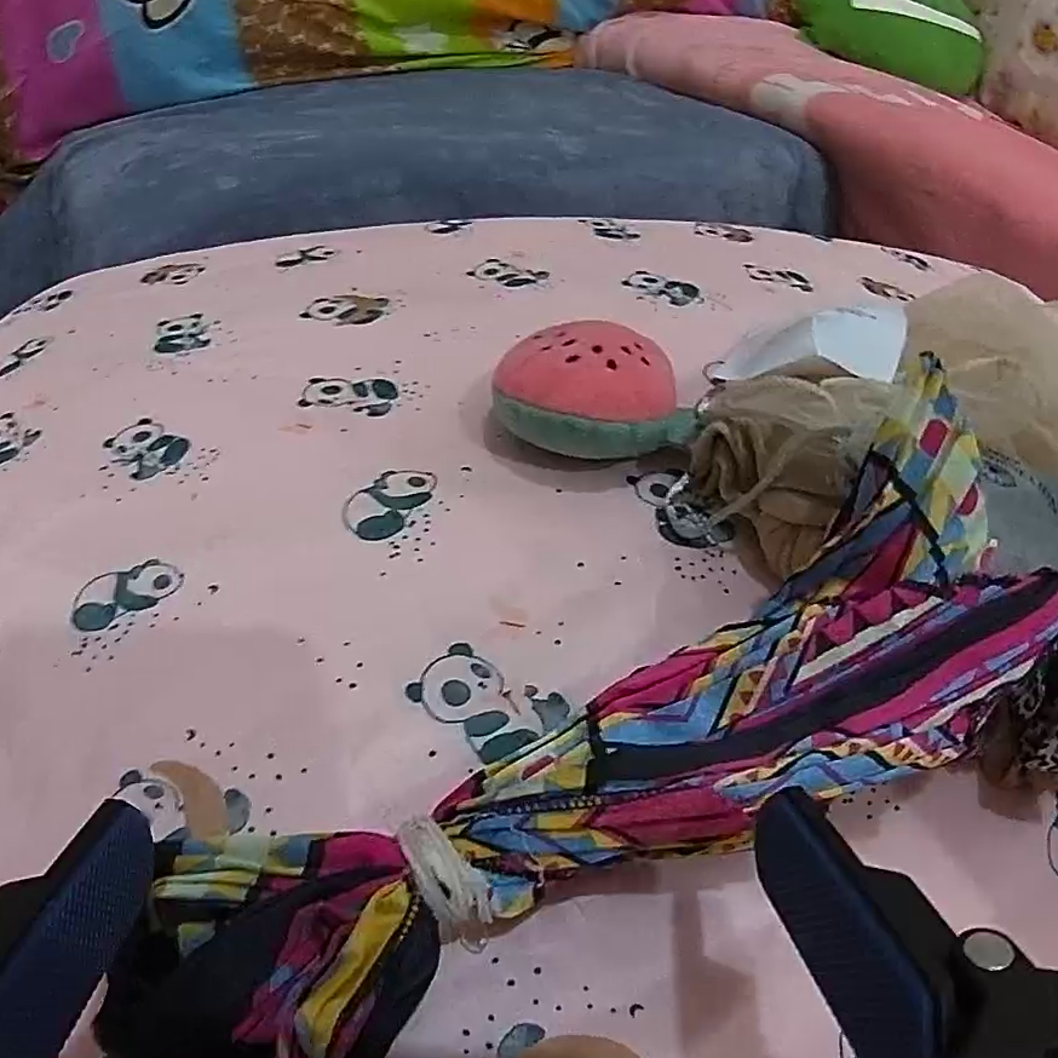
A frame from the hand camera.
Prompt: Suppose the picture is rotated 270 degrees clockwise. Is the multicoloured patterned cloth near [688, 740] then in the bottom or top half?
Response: top

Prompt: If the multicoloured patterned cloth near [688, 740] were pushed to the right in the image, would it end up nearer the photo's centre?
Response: no

